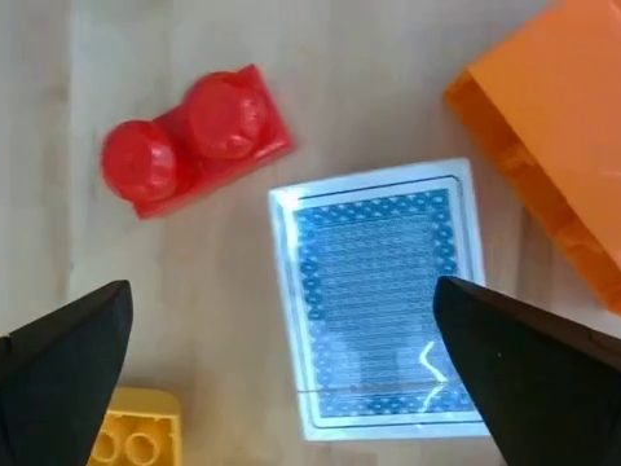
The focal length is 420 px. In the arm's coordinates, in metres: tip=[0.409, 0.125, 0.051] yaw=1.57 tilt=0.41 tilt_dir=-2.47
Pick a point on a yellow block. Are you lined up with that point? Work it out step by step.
Yellow block: pixel (133, 439)
Going straight down, the gripper lands at: (314, 281)
Offset right in the picture: about -0.068 m
Offset up in the picture: about -0.063 m
Picture right, in the arm's axes = (cos(yaw), sin(yaw)) = (cos(1.57), sin(1.57)) = (0.001, 1.000)
Picture up, in the arm's axes = (-sin(yaw), cos(yaw)) = (-1.000, 0.001)
Move = offset right * picture right + offset up * picture up = -0.068 * (0.001, 1.000) + (-0.063) * (-1.000, 0.001) = (0.063, -0.068) m
New position = tip + move = (0.409, 0.125) + (0.063, -0.068) = (0.472, 0.057) m
Distance to move = sqrt(0.063^2 + (-0.068)^2) = 0.093 m
Lined up (within 0.02 m)? 0.093 >= 0.02, so no
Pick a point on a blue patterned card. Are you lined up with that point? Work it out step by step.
Blue patterned card: pixel (386, 304)
Going straight down, the gripper lands at: (314, 281)
Offset right in the picture: about 0.024 m
Offset up in the picture: about -0.007 m
Picture right, in the arm's axes = (cos(yaw), sin(yaw)) = (cos(1.57), sin(1.57)) = (0.001, 1.000)
Picture up, in the arm's axes = (-sin(yaw), cos(yaw)) = (-1.000, 0.001)
Move = offset right * picture right + offset up * picture up = 0.024 * (0.001, 1.000) + (-0.007) * (-1.000, 0.001) = (0.007, 0.024) m
New position = tip + move = (0.409, 0.125) + (0.007, 0.024) = (0.416, 0.149) m
Distance to move = sqrt(0.007^2 + 0.024^2) = 0.025 m
Lined up (within 0.02 m)? 0.025 >= 0.02, so no
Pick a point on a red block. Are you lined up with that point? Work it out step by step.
Red block: pixel (194, 136)
Going straight down, the gripper lands at: (314, 281)
Offset right in the picture: about -0.034 m
Offset up in the picture: about 0.047 m
Picture right, in the arm's axes = (cos(yaw), sin(yaw)) = (cos(1.57), sin(1.57)) = (0.001, 1.000)
Picture up, in the arm's axes = (-sin(yaw), cos(yaw)) = (-1.000, 0.001)
Move = offset right * picture right + offset up * picture up = -0.034 * (0.001, 1.000) + 0.047 * (-1.000, 0.001) = (-0.047, -0.034) m
New position = tip + move = (0.409, 0.125) + (-0.047, -0.034) = (0.362, 0.091) m
Distance to move = sqrt((-0.047)^2 + (-0.034)^2) = 0.058 m
Lined up (within 0.02 m)? 0.058 >= 0.02, so no
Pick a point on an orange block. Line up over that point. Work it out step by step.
Orange block: pixel (580, 154)
Going straight down, the gripper lands at: (314, 281)
Offset right in the picture: about 0.074 m
Offset up in the picture: about 0.039 m
Picture right, in the arm's axes = (cos(yaw), sin(yaw)) = (cos(1.57), sin(1.57)) = (0.001, 1.000)
Picture up, in the arm's axes = (-sin(yaw), cos(yaw)) = (-1.000, 0.001)
Move = offset right * picture right + offset up * picture up = 0.074 * (0.001, 1.000) + 0.039 * (-1.000, 0.001) = (-0.039, 0.074) m
New position = tip + move = (0.409, 0.125) + (-0.039, 0.074) = (0.370, 0.199) m
Distance to move = sqrt((-0.039)^2 + 0.074^2) = 0.084 m
Already lined up (within 0.02 m)? 0.084 >= 0.02, so no
